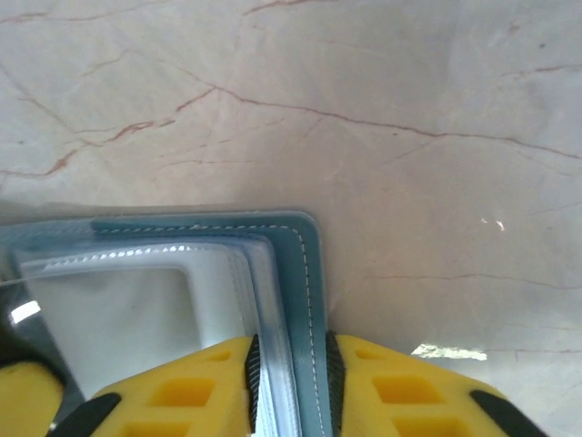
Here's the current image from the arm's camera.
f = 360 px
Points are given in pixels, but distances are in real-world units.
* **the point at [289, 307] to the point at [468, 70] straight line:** 6.4 centimetres
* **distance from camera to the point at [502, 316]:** 8.3 centimetres
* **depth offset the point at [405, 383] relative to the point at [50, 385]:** -3.2 centimetres
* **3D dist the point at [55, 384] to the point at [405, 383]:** 9.9 centimetres
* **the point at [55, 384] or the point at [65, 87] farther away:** the point at [55, 384]
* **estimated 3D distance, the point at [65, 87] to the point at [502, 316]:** 11.2 centimetres
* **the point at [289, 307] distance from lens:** 9.0 centimetres
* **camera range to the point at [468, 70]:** 6.2 centimetres
